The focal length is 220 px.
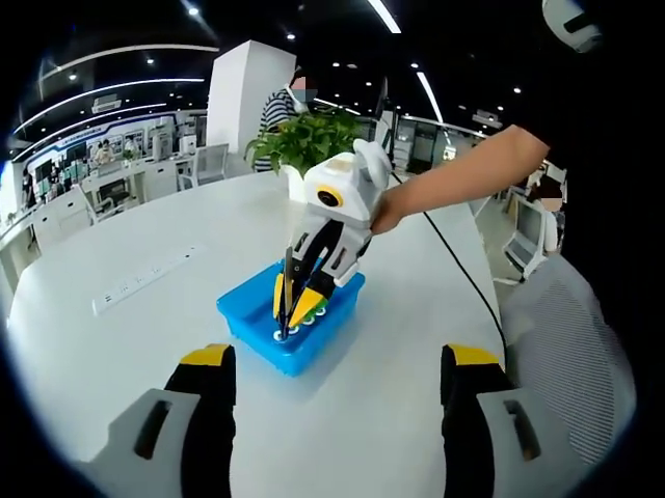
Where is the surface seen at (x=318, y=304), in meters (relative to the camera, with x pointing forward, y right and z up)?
(0.213, -0.018, -0.055)

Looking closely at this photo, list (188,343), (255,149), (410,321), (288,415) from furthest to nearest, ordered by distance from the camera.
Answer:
(255,149) → (410,321) → (188,343) → (288,415)

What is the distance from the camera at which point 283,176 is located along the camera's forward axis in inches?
44.25

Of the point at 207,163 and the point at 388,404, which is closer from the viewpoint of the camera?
the point at 388,404

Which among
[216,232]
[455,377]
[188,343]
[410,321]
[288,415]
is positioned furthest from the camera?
[216,232]

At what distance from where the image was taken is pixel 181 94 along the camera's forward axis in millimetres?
3281

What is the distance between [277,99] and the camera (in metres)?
1.217

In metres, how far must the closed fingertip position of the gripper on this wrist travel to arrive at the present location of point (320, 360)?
0.139

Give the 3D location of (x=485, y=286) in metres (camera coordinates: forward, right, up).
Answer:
(0.391, 0.325, -0.082)

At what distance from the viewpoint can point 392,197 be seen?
262mm

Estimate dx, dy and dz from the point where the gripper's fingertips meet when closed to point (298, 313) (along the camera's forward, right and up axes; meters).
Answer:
(0.095, -0.041, -0.006)

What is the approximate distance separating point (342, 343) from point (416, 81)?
5098 millimetres

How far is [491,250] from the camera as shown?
2.442 m

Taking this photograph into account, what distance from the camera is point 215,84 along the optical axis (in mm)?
2403

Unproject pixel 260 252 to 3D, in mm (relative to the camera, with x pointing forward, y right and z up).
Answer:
(428, -155, -7)

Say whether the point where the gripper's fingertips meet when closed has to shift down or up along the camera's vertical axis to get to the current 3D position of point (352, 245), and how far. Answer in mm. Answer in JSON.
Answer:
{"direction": "up", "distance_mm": 63}

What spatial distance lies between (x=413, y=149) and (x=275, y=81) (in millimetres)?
4220

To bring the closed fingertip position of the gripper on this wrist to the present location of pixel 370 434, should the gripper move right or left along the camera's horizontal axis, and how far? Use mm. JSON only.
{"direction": "right", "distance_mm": 30}

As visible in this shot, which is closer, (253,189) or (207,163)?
(253,189)

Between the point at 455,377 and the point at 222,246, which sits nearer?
the point at 455,377

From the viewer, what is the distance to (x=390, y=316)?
12.14 inches

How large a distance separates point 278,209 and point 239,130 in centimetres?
269.4

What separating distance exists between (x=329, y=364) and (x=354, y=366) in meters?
0.029

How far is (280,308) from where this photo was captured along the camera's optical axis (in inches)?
8.49

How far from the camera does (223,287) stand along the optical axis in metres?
0.319

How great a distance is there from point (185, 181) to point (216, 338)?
2544mm

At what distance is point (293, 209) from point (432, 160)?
588.3 cm
